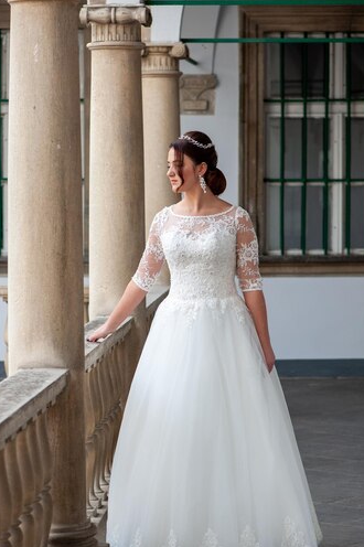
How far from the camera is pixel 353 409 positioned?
10600 millimetres

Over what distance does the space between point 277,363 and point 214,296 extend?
747cm

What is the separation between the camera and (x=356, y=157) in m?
13.0

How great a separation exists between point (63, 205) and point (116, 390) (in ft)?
6.74

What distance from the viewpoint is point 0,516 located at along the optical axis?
3.61 m

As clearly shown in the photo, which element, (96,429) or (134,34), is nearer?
(96,429)

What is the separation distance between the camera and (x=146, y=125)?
32.9 feet

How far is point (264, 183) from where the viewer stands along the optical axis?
13009 millimetres

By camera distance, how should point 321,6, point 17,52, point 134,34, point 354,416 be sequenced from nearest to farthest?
point 17,52 → point 134,34 → point 354,416 → point 321,6

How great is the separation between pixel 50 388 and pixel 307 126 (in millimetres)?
8924

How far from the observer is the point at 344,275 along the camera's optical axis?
1292cm

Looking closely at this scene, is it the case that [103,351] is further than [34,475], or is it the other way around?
[103,351]

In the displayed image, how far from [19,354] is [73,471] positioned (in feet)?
1.49

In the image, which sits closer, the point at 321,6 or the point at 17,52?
the point at 17,52

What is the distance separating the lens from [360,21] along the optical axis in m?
12.7

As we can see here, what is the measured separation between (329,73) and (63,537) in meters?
8.80

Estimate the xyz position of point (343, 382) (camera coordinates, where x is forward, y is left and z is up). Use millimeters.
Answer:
(12563, -1477, -993)

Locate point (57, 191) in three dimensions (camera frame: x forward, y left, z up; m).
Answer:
(4.66, 0.42, 0.28)

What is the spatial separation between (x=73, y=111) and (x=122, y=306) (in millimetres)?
1085

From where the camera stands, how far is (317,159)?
42.7ft

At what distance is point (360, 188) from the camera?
13.0 m

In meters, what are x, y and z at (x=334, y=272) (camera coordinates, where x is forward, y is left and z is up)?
(12.92, -1.44, 0.01)

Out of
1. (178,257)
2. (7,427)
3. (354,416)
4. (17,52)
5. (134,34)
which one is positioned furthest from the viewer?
(354,416)
